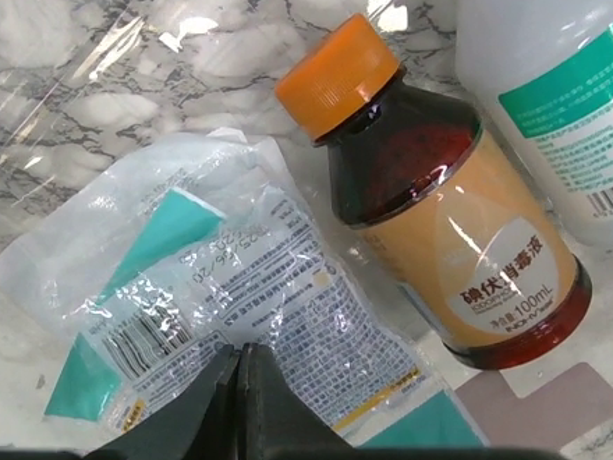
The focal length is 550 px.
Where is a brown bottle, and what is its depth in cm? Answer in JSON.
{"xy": [428, 188], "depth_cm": 12.9}
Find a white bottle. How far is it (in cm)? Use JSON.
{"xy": [577, 57], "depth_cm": 12.0}
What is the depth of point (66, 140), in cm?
16.5
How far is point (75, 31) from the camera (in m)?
0.153
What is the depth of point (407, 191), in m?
0.129
